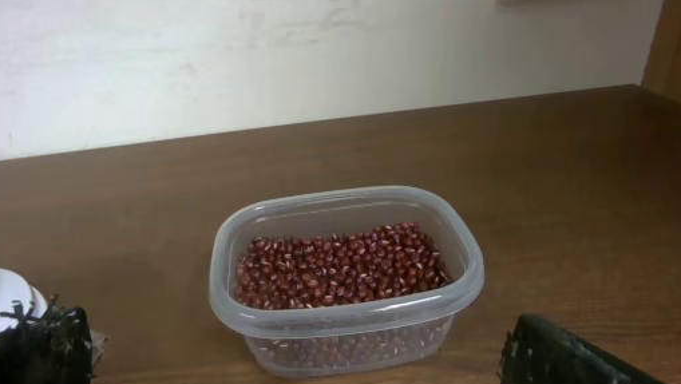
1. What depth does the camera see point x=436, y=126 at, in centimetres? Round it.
59 centimetres
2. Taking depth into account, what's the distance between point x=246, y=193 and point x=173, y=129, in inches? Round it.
8 inches
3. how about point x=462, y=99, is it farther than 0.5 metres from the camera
yes
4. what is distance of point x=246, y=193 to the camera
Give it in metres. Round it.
0.47 metres
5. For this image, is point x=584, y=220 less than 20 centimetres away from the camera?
no
